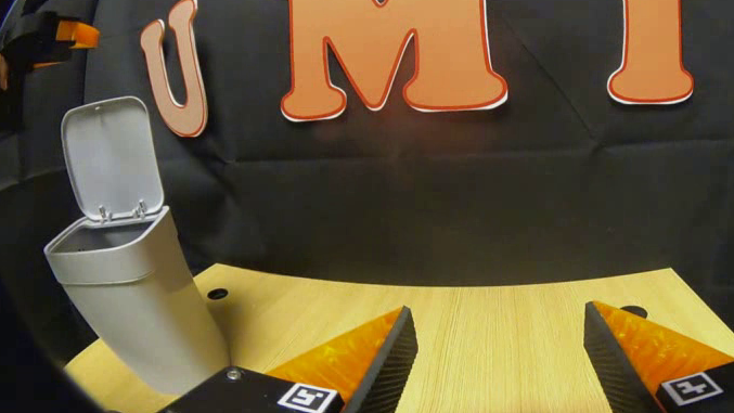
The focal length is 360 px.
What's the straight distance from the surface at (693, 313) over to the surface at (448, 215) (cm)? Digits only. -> 48.3
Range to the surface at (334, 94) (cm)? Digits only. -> 52.7
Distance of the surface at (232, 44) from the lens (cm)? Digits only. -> 55.2
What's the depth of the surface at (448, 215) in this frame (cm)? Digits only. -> 57.0
